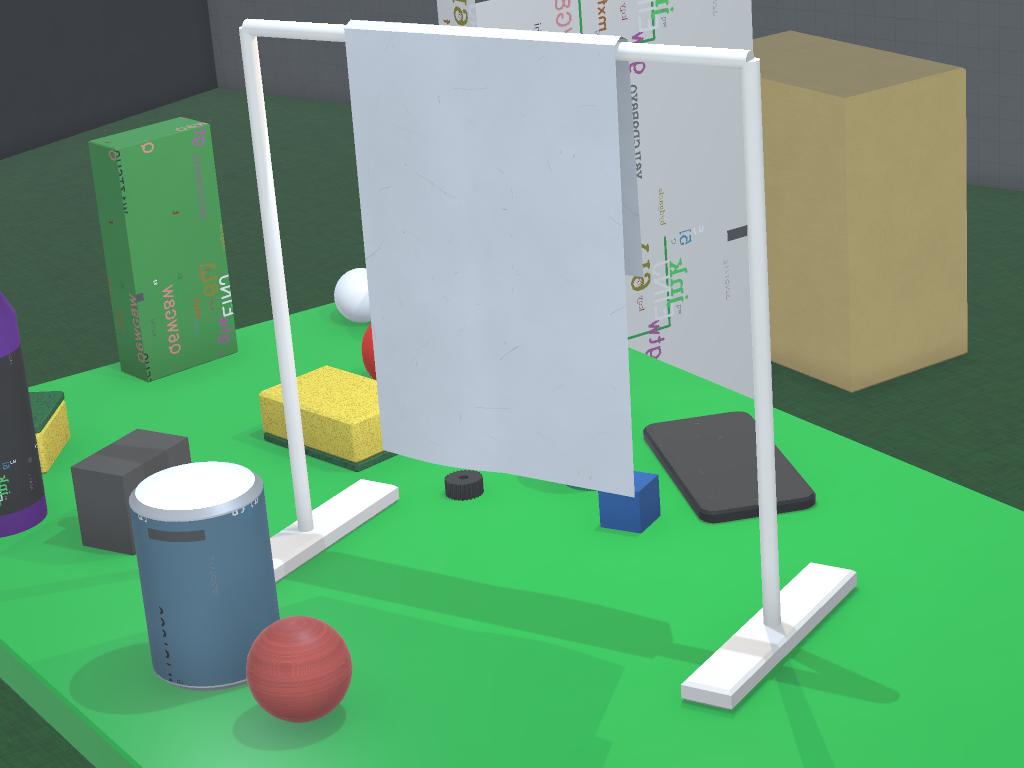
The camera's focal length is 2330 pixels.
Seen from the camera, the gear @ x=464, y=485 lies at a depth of 151 cm.
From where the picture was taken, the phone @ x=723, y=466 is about 151 cm away.
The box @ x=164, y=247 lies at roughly 174 cm from the camera.
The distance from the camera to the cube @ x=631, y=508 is 144 cm.
